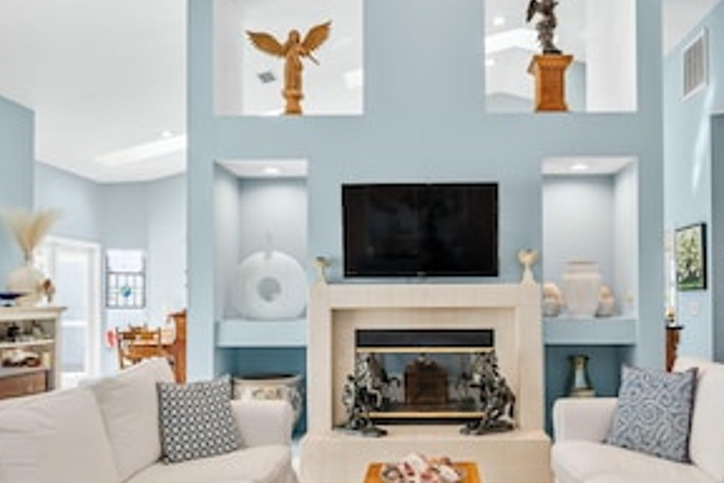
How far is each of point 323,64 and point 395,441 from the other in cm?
404

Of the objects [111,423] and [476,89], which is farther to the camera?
[476,89]

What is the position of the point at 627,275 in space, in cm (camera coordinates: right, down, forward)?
(195, 25, 496)

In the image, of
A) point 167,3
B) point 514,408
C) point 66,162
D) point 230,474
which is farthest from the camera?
point 66,162

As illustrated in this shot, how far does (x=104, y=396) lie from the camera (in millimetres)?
3058

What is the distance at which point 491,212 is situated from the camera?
4908mm

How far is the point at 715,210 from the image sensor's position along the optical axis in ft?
18.8

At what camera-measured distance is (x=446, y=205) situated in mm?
4960

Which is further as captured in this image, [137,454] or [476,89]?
[476,89]

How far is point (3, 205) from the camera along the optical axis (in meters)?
6.42

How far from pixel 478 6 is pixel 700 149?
98.0 inches

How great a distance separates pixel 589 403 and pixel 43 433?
2489mm

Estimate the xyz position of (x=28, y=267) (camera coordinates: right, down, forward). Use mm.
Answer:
(-2810, 243, 6194)

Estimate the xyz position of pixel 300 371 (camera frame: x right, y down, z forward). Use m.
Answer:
(-0.51, 1.12, 5.99)

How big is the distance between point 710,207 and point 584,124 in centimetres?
173

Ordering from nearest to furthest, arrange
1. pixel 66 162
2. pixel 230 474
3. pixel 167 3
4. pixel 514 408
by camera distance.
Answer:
pixel 230 474, pixel 514 408, pixel 167 3, pixel 66 162

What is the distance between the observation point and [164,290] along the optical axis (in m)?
10.2

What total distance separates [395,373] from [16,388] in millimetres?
2361

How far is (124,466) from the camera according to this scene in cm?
298

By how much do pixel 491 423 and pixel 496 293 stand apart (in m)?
0.88

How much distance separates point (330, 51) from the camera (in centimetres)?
686

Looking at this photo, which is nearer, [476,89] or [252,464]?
[252,464]

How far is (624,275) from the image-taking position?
5059 mm
